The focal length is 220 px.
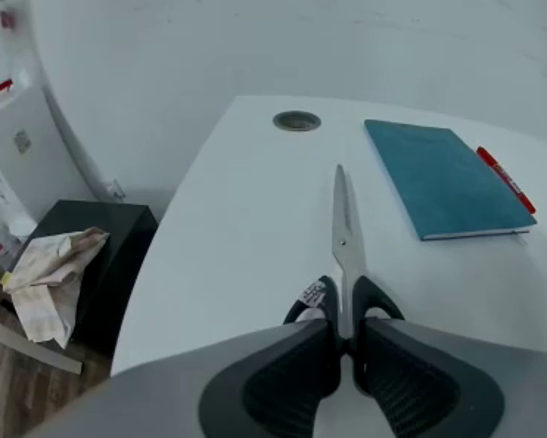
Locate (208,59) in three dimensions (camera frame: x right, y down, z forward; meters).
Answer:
(-0.188, -0.399, 0.515)

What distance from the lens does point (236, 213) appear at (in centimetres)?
18.8

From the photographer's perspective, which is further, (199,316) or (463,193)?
(463,193)

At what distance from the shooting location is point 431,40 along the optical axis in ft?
1.22

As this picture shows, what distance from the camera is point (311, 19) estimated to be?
1.353ft

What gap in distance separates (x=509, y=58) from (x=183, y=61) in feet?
3.04

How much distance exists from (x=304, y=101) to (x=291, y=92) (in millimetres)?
231

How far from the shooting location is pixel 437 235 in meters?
0.14

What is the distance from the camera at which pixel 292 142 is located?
0.851ft

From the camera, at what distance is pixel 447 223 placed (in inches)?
5.76

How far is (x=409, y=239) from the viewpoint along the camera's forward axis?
0.497 ft

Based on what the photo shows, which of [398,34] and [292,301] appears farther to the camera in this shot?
[398,34]

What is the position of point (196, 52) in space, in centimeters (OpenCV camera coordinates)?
(-22.0, -41.4, 50.4)

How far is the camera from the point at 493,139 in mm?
276

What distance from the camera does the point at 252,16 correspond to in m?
0.43

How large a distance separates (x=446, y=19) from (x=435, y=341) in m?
0.70

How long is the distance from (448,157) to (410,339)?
9.83 inches

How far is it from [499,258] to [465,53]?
0.62 meters

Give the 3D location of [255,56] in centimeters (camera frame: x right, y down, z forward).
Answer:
(-6.6, -40.1, 49.7)

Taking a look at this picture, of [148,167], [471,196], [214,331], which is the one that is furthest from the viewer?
[148,167]

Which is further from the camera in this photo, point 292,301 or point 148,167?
point 148,167

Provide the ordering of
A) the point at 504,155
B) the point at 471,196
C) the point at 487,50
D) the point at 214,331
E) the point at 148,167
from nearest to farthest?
1. the point at 214,331
2. the point at 471,196
3. the point at 504,155
4. the point at 487,50
5. the point at 148,167

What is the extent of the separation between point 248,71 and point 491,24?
679 mm
